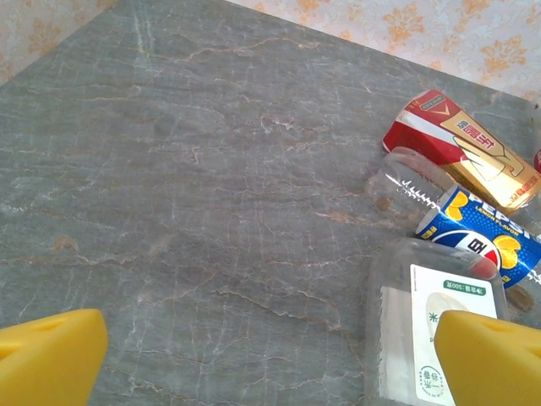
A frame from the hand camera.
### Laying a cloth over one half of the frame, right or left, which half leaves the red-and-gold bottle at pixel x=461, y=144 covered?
right

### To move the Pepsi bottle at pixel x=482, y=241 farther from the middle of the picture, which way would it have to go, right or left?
right

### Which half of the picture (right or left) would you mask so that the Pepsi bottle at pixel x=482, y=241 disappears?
right

